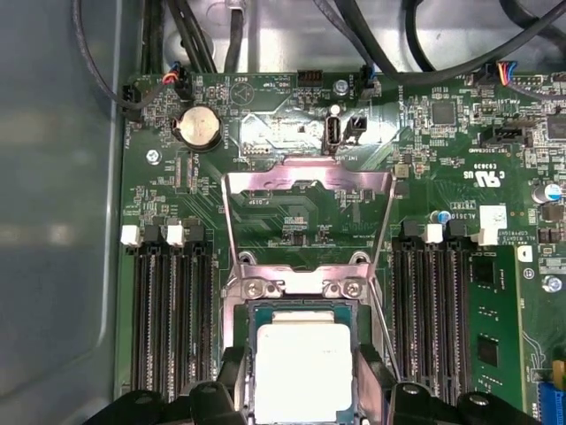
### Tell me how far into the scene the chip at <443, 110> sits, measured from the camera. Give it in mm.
177 mm

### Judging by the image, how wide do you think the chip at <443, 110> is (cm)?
1.2 cm

